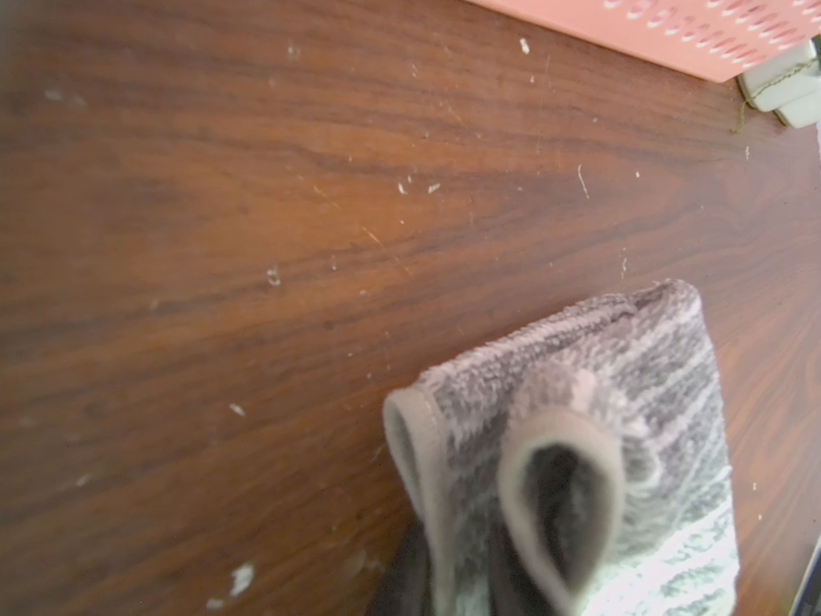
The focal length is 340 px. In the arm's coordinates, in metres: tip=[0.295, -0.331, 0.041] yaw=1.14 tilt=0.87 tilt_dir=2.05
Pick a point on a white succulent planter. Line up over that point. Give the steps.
White succulent planter: pixel (804, 95)
Spot straight below the gripper: (454, 517)
Offset right in the picture: about 0.265 m
Offset up in the picture: about 0.222 m
Picture right, in the arm's axes = (cos(yaw), sin(yaw)) = (cos(1.14), sin(1.14)) = (0.418, 0.909)
Picture up, in the arm's axes = (-sin(yaw), cos(yaw)) = (-0.909, 0.418)
Move = offset right * picture right + offset up * picture up = 0.265 * (0.418, 0.909) + 0.222 * (-0.909, 0.418) = (-0.091, 0.334) m
Target = tip + move = (0.295, -0.331) + (-0.091, 0.334) = (0.204, 0.003) m
Distance to move = sqrt((-0.091)^2 + 0.334^2) = 0.346 m
Lined up already (within 0.02 m)? 0.346 >= 0.02, so no
